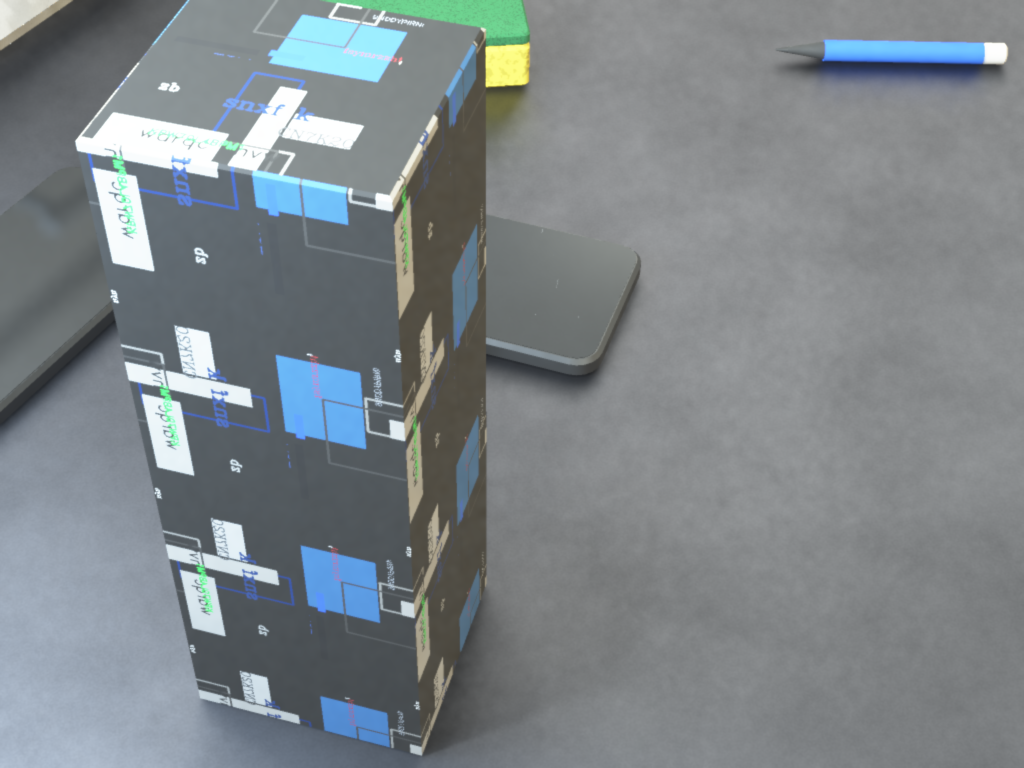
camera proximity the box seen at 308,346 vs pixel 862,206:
the box seen at 308,346
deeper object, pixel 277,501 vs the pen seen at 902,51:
the pen seen at 902,51
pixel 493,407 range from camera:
57.1 cm
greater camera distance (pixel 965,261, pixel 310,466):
pixel 965,261
